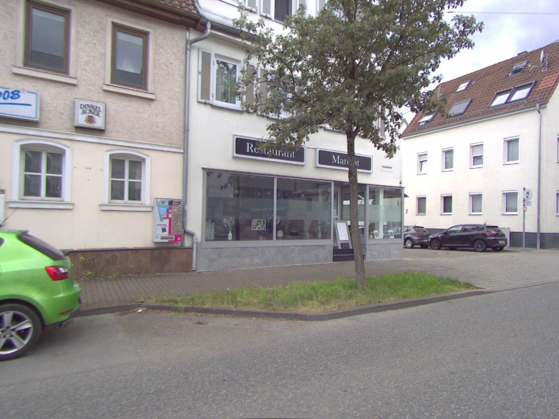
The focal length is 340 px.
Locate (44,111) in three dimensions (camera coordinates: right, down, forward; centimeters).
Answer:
(-506, -202, 732)

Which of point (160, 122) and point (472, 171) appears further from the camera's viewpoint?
point (472, 171)

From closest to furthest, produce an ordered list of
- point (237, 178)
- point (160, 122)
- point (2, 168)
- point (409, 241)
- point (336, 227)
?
point (2, 168) < point (160, 122) < point (336, 227) < point (237, 178) < point (409, 241)

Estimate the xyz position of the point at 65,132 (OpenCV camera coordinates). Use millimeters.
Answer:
(-4671, -1604, 7435)

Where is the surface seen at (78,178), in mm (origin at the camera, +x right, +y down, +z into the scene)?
(-4489, -669, 7605)

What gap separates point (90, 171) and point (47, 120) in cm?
131

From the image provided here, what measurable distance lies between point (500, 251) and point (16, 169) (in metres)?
18.6

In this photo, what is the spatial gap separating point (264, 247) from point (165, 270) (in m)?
2.91

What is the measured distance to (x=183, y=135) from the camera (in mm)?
8765

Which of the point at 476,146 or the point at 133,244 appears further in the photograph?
the point at 476,146

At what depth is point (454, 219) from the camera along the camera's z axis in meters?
23.0

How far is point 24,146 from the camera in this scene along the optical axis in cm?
728

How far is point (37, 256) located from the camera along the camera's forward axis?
4.02 m

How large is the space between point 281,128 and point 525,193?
60.5ft

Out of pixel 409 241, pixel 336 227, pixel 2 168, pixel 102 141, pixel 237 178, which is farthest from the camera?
pixel 409 241

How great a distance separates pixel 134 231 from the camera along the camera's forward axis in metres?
8.22

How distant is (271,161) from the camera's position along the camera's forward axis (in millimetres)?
10272

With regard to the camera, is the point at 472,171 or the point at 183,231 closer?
the point at 183,231

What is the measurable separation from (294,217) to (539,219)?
16.0m

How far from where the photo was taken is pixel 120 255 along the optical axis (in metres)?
7.93

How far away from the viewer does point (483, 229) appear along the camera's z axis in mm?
17817

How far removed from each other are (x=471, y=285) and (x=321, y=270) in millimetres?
3596

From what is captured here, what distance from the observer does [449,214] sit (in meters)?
23.4
